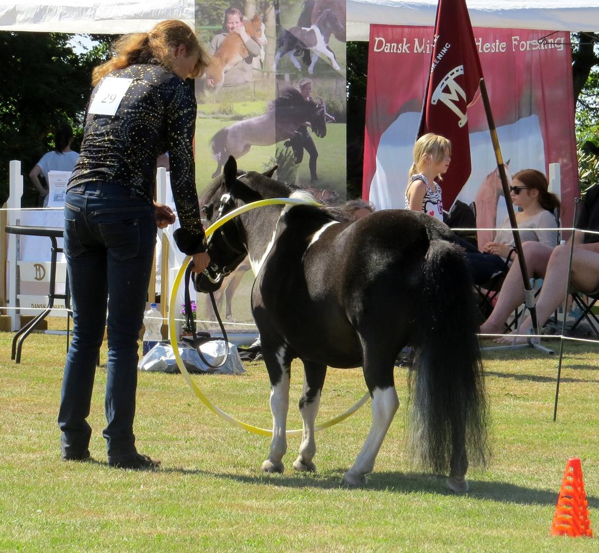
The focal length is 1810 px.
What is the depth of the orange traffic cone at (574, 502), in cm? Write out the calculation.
Edges: (573, 457), (571, 537)
True span ≈ 30.5 cm
Span in the image = √((573 - 571)² + (537 - 457)²) = 80 px
Distance = focal length × true span / span in the image = 1810 × 30.5 / 80 = 690.1 cm
